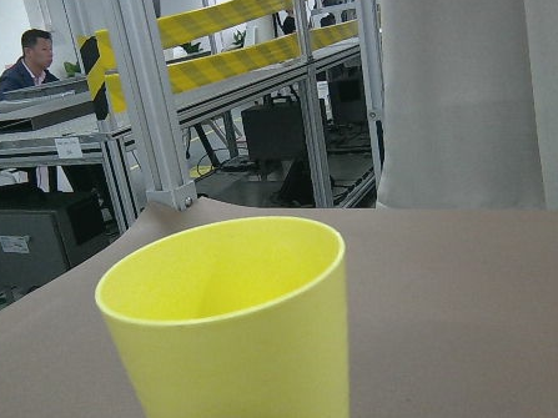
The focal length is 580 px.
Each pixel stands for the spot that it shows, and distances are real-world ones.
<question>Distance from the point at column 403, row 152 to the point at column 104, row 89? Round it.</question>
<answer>72 centimeters</answer>
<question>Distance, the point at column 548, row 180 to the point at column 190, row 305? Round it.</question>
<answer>79 centimeters</answer>
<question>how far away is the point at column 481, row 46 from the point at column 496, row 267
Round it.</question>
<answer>71 centimeters</answer>
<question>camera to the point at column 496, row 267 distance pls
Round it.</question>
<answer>34 centimeters</answer>
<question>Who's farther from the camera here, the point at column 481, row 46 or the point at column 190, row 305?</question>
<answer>the point at column 481, row 46</answer>
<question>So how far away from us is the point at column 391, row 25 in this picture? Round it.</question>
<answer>98 centimeters</answer>
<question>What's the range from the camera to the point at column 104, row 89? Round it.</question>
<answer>134 centimeters</answer>
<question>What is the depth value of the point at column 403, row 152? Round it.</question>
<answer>103 centimeters</answer>
